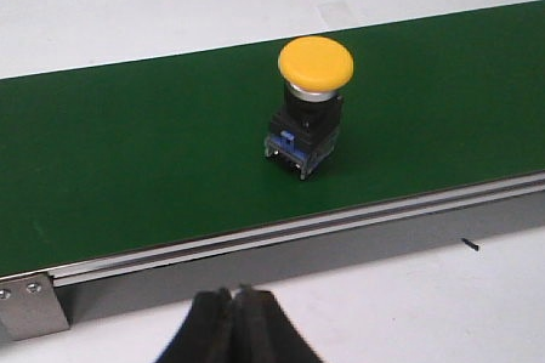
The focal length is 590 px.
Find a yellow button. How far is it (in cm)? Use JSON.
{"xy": [317, 63], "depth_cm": 29.4}
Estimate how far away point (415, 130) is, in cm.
37.5
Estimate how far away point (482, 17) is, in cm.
44.5
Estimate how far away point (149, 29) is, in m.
0.53
